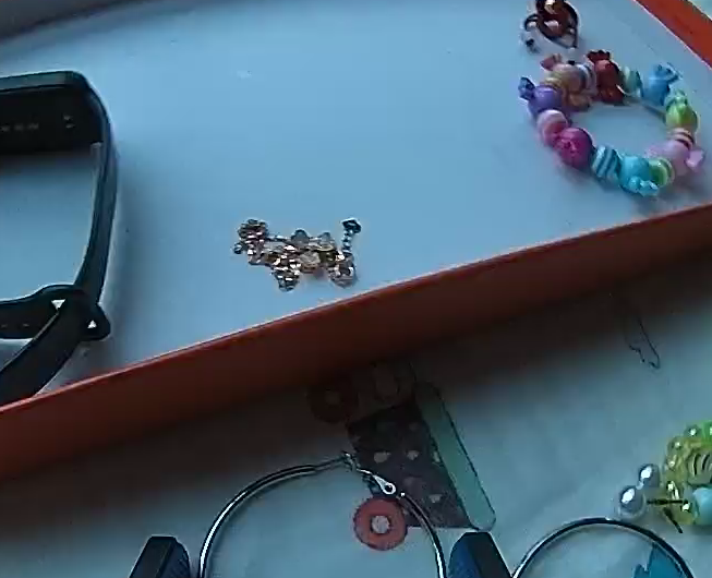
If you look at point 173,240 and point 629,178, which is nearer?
point 173,240

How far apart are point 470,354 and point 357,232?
43 mm

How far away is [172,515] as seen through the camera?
0.412 feet

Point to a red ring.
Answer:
(552, 16)

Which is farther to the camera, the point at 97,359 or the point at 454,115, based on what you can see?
the point at 454,115

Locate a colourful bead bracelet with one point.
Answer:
[613, 129]

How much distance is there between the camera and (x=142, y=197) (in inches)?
6.84

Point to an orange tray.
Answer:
[320, 338]

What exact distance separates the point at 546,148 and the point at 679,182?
47 mm

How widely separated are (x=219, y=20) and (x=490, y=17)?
104 mm

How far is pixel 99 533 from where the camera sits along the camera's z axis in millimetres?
121

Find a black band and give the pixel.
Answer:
[2,227]

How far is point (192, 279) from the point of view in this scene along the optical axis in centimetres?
15.9

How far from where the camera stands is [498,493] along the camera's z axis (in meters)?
0.135

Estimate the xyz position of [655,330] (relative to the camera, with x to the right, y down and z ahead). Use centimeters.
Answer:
(8.0, 0.9, 16.6)

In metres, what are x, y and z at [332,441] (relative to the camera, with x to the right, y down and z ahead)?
(-0.005, 0.032, 0.139)

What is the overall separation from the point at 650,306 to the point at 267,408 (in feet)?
0.347

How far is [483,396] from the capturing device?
5.87 inches

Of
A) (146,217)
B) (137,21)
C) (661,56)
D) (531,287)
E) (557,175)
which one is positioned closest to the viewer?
(531,287)

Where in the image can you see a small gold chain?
(296, 250)

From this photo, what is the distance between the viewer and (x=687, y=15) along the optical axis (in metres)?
0.234

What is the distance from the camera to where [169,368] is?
0.115m
